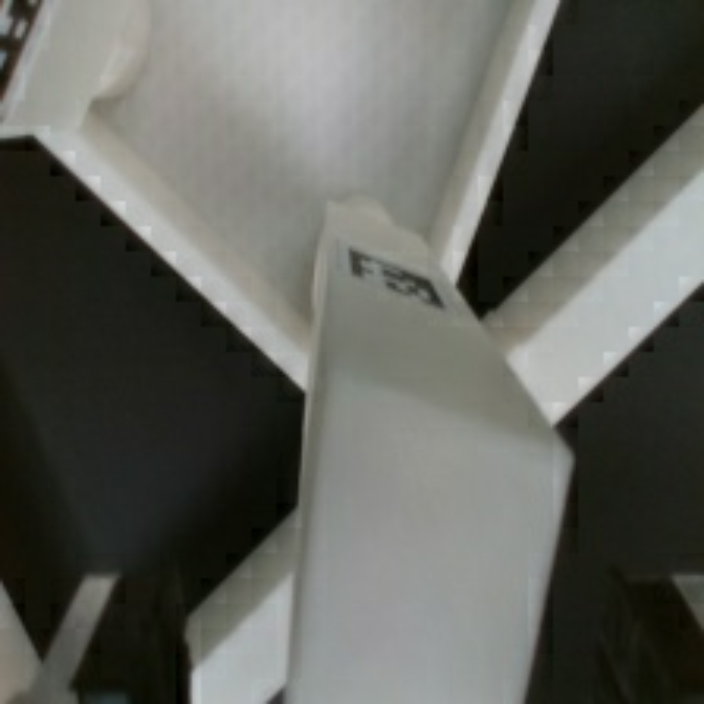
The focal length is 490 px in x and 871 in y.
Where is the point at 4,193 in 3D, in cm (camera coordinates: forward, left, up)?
(17.8, 12.6, 3.1)

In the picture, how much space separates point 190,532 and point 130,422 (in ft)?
0.111

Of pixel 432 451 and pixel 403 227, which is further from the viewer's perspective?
pixel 403 227

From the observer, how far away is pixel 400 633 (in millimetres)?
67

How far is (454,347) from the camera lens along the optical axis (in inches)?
3.34

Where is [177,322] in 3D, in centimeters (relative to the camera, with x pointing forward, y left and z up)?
(18.9, 6.8, 0.5)

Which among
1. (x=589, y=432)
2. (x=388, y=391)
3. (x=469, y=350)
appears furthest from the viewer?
(x=589, y=432)

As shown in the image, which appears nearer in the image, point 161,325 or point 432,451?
point 432,451

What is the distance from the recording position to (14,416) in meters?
0.191

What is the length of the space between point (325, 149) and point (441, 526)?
0.130 meters

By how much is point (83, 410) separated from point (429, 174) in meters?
0.141

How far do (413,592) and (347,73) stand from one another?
0.441 ft

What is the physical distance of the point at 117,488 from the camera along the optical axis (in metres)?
0.197

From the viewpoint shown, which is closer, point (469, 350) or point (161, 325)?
point (469, 350)

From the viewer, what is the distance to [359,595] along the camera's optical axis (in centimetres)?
6.6

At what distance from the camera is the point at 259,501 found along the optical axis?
0.201m

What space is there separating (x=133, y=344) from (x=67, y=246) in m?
0.030

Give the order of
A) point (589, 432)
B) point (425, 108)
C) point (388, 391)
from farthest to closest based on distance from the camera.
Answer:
point (589, 432)
point (425, 108)
point (388, 391)

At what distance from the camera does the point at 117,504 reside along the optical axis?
198mm

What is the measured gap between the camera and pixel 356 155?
7.19 inches

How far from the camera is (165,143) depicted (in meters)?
0.178

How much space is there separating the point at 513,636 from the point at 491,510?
1.1 centimetres

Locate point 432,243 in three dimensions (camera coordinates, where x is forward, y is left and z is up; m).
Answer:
(0.181, -0.027, 0.021)
